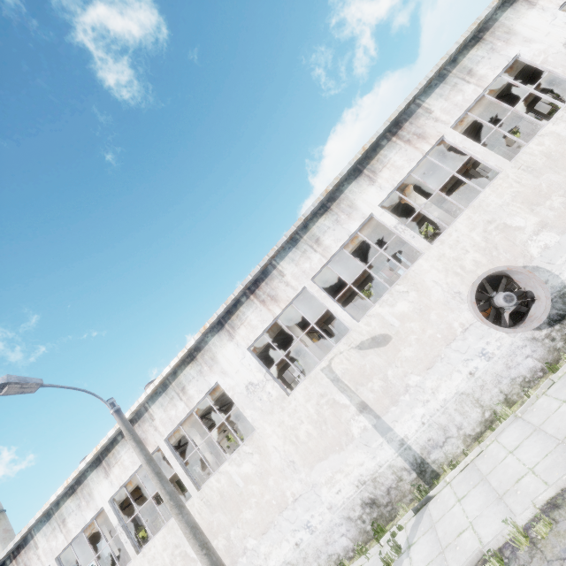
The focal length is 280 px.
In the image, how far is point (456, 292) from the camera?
10344 millimetres

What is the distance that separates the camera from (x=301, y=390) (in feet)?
37.4

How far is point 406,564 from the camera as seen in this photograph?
7.77 m

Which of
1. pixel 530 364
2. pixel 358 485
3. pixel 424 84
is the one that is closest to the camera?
pixel 530 364

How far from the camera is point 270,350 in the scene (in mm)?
27156

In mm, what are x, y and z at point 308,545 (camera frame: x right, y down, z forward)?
(934, 9722, 10492)

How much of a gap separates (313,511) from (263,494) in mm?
2034

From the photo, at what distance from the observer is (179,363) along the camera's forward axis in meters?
13.1

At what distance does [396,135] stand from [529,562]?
13.1m

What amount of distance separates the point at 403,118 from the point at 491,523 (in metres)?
13.6

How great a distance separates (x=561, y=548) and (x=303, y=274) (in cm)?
961

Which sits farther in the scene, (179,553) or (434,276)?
(179,553)

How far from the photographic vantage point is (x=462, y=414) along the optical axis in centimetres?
974

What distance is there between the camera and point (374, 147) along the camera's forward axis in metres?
12.0

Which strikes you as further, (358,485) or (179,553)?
(179,553)

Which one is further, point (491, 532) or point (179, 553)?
point (179, 553)

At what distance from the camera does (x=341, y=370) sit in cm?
1107

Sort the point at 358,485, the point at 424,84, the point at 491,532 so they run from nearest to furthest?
the point at 491,532, the point at 358,485, the point at 424,84

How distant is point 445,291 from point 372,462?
6.78m

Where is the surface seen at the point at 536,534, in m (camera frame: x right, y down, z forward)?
(4.97, 4.94, 5.55)

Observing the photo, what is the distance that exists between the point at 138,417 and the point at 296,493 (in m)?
7.93

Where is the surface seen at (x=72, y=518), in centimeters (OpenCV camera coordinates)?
(-1005, 1128, 1354)

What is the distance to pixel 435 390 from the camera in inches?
396
